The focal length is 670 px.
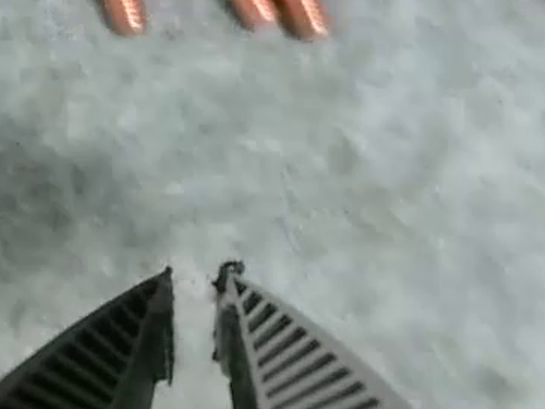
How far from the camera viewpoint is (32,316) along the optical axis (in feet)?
0.574

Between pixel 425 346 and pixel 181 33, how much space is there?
0.099 metres

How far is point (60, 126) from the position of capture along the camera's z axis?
0.168 meters

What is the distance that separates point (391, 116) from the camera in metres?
0.166

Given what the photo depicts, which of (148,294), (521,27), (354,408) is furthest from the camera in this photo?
(521,27)

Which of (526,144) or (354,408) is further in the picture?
(526,144)

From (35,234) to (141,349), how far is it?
7.7 cm

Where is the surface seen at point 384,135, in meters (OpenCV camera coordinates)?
(0.027, -0.017, 0.167)

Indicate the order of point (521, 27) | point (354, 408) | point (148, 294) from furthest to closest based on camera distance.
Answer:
point (521, 27), point (148, 294), point (354, 408)

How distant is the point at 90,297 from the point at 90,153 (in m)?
0.038

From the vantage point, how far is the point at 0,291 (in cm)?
17.4

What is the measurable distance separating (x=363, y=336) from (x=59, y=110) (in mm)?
96

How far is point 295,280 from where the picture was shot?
17.3 cm

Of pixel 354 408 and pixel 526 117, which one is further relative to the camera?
pixel 526 117

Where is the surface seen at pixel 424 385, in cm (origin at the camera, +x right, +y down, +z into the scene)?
(3.8, 4.5, 17.6)

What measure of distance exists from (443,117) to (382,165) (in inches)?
0.71

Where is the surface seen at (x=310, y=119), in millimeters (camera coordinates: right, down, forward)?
(9, -21, 166)

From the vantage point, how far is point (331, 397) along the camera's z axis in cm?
9.3

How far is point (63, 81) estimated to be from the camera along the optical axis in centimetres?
16.6

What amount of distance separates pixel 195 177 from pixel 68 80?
0.041 meters

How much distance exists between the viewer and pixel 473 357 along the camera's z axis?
0.573ft

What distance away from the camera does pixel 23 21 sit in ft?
0.537

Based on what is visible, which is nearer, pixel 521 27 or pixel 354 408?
pixel 354 408
